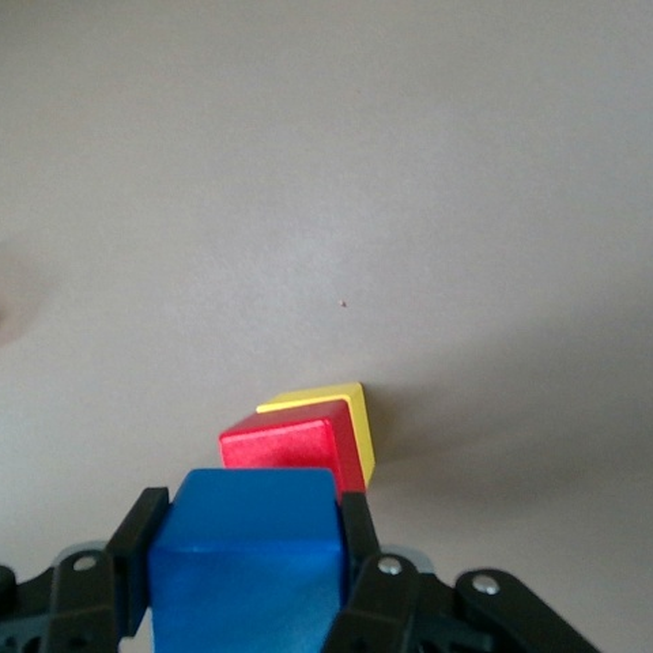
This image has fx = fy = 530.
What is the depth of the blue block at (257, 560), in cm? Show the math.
Actual size ≈ 4.7 cm
Edges: (148, 560), (343, 560)
Size in pixels = 343 - 148 = 195 px
Distance from the camera = focal length · actual size / size in pixels = 530 · 4.7 / 195 = 12.8 cm
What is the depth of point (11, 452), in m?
0.364
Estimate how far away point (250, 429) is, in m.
0.206
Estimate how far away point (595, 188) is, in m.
0.270
